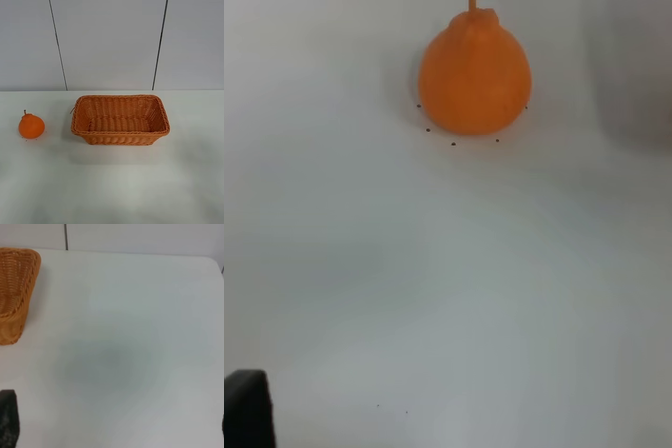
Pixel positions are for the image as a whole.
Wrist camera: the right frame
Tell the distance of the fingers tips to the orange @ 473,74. 32.4 cm
